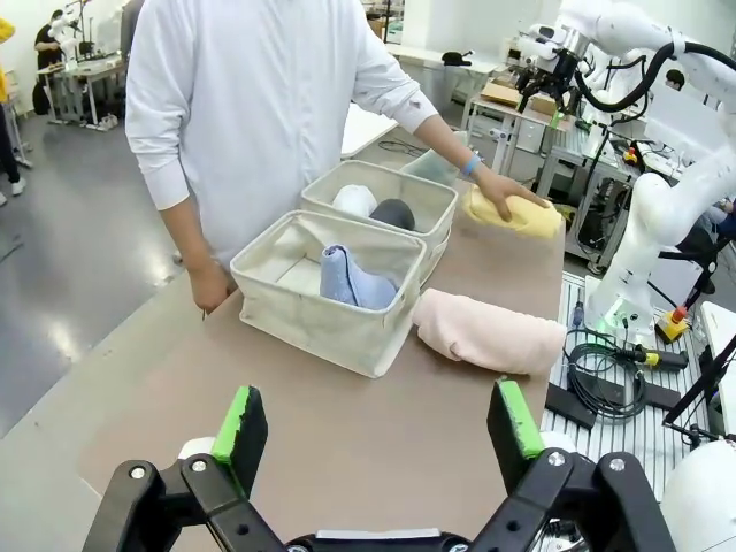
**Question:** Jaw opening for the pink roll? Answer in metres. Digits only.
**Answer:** 0.101

